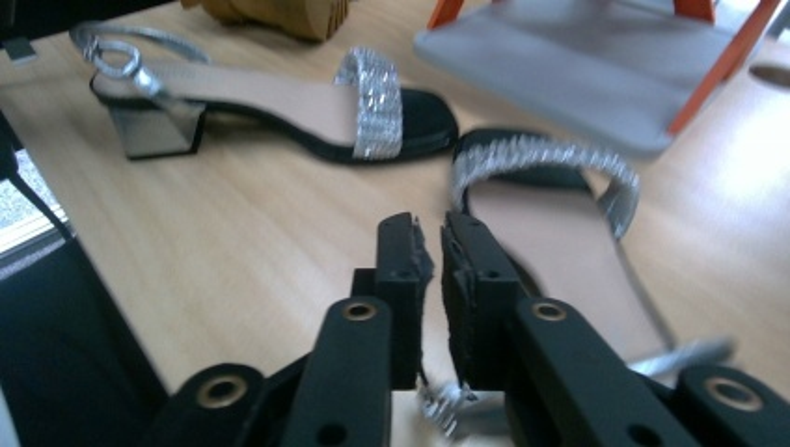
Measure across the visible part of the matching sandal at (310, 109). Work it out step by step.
Real size ≈ 23.5 cm
Edges: (92, 88), (455, 123)
Size in pixels = √((455 − 92)² + (123 − 88)²) = 365 px
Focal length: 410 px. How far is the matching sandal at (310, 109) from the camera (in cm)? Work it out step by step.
Depth = focal length × real size / size in pixels = 410 × 23.5 / 365 = 26.4 cm
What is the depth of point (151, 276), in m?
0.220
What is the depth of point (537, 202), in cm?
23.6
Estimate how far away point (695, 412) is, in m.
0.053
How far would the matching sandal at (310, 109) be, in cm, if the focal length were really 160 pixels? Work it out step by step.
Depth = focal length × real size / size in pixels = 160 × 23.5 / 365 = 10.3 cm
